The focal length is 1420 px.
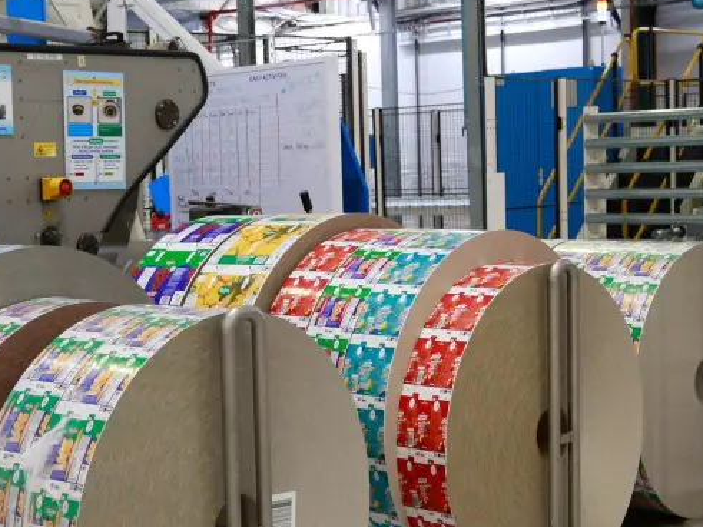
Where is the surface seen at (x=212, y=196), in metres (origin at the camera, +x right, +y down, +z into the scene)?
(-0.85, -0.41, 8.71)

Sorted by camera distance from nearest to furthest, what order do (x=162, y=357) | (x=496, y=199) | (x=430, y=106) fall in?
1. (x=162, y=357)
2. (x=496, y=199)
3. (x=430, y=106)

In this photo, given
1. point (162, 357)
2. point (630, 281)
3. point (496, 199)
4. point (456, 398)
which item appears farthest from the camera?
point (496, 199)

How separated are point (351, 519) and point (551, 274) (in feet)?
3.30

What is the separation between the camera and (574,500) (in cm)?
409

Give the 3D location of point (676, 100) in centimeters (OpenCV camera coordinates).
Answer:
(250, -125, 1132)

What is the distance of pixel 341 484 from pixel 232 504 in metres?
0.42

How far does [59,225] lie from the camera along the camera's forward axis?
225 inches

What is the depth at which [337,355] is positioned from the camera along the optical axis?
13.1 feet

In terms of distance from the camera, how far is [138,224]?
6255 millimetres

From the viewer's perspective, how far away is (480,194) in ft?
37.0

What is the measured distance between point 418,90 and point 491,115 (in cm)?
782

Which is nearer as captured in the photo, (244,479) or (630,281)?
(244,479)

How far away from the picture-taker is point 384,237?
169 inches

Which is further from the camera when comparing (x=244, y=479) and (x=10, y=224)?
(x=10, y=224)

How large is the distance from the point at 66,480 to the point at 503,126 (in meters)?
11.1

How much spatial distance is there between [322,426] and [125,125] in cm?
294

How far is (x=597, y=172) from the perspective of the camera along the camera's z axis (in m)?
9.55

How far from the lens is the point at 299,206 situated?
840cm

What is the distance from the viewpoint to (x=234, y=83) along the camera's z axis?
8.68 metres

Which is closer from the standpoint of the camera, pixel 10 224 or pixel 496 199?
pixel 10 224

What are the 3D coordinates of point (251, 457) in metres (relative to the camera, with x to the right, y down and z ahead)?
(-0.22, 0.42, 3.04)

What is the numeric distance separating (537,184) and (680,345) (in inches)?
342
